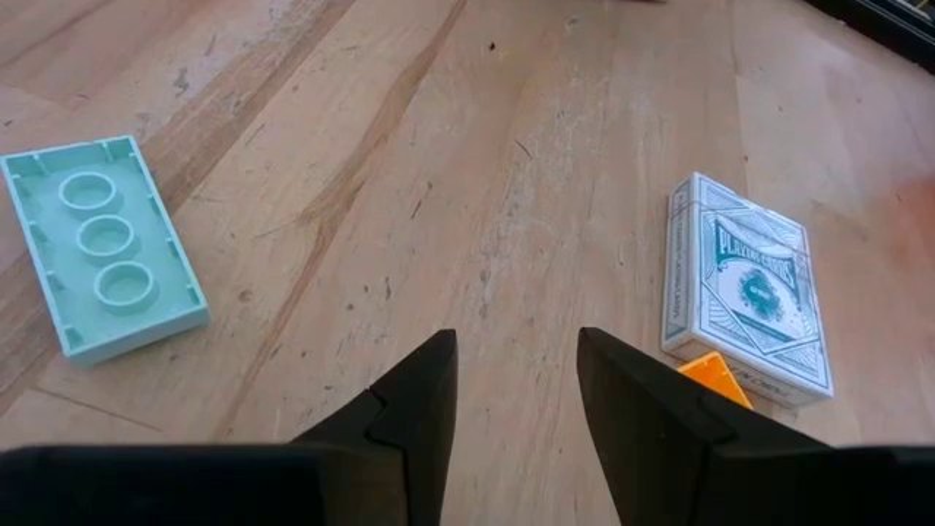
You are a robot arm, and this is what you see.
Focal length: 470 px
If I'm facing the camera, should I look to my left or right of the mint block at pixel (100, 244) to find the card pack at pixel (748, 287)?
Left
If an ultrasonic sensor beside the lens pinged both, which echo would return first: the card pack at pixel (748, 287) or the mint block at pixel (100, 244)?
The mint block
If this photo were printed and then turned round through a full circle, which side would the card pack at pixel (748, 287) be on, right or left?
Right
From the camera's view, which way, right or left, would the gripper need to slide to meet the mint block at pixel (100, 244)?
Left
